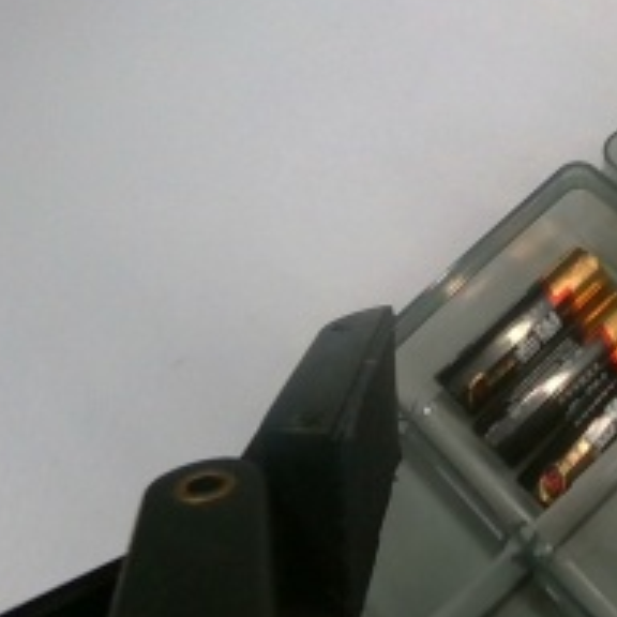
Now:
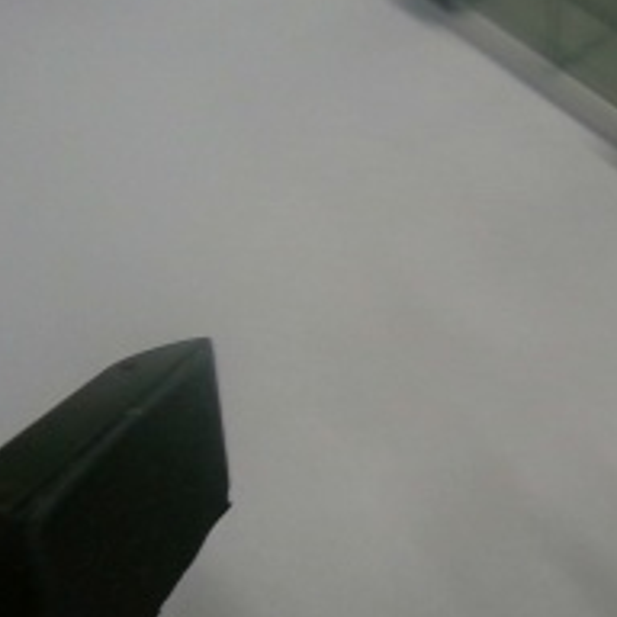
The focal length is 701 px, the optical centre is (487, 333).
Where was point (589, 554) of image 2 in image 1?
out of view
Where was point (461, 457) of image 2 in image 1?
out of view
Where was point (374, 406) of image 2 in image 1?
out of view
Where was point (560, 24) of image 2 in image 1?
out of view
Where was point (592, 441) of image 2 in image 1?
out of view
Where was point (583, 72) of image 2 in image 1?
out of view
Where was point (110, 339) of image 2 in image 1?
out of view
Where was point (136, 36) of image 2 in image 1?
out of view
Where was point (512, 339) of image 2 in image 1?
out of view
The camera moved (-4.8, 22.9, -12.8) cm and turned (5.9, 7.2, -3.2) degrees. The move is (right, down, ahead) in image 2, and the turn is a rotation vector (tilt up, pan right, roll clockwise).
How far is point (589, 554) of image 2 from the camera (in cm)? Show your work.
In image 1: out of view, so can't triangulate
Depth ≈ 16.8 cm
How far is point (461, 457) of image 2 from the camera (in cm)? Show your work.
In image 1: out of view, so can't triangulate
Depth ≈ 18.1 cm
